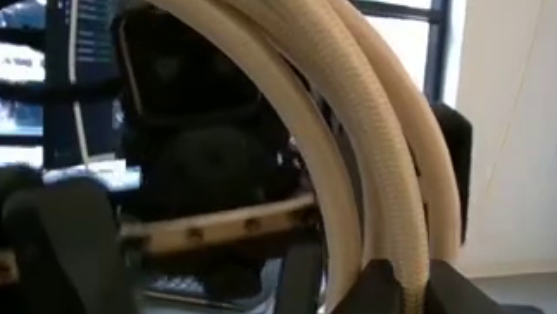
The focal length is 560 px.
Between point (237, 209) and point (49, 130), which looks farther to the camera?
point (49, 130)

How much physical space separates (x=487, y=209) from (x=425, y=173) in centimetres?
350.5

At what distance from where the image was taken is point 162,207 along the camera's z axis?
0.203m

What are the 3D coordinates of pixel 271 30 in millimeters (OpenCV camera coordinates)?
(-1, -21, 96)

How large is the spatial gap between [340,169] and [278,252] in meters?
0.112

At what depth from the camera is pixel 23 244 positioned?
0.577 feet

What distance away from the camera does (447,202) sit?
100 mm

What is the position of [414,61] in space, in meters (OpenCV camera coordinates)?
(0.864, -0.604, 3.482)

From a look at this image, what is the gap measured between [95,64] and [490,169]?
111.36 inches

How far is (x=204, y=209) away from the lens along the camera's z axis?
20.2cm

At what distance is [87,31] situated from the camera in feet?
3.108

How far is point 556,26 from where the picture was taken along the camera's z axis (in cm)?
318.7

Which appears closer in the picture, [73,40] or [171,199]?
[171,199]

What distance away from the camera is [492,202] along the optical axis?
3.346 m

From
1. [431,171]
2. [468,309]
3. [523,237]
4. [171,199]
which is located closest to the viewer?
[468,309]

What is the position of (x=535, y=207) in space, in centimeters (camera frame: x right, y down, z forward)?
(164.6, 32.3, 338.7)

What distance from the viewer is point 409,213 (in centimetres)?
9.1

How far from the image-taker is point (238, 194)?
0.204 meters

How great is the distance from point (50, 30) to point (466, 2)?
2.715 m

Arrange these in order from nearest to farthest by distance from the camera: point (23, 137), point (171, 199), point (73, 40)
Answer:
point (171, 199), point (73, 40), point (23, 137)

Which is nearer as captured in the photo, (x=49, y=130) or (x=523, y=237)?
(x=49, y=130)

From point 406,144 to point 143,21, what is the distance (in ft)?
0.441

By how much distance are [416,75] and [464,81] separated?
0.380 metres
